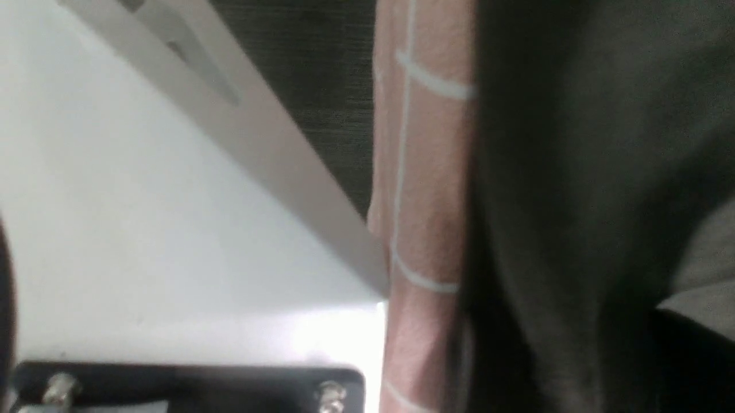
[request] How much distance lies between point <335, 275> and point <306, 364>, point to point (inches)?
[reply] 1.1 inches
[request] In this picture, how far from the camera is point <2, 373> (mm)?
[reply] 133 millimeters
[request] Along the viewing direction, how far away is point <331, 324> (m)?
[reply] 0.135 meters
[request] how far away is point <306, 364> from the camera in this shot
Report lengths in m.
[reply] 0.139 meters
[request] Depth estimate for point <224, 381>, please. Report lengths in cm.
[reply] 13.9 centimeters
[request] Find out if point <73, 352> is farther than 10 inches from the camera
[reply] No
